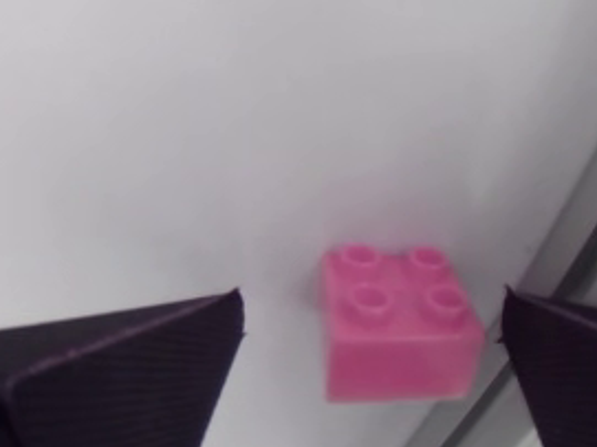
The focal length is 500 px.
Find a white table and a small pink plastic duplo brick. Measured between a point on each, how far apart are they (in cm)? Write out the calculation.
White table: at (128, 36), depth ~ 9.3 cm
Small pink plastic duplo brick: at (397, 322), depth ~ 9.6 cm
Gap in the image plane ~ 8.1 cm
Depth gap = 9.6 - 9.3 = 0.3 cm
Total distance = sqrt(gap in the image plane**2 + depth gap**2) = sqrt(8.1**2 + 0.3**2) = 8.1 cm
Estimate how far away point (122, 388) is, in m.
0.06
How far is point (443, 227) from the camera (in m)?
0.12
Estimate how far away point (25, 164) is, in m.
0.10
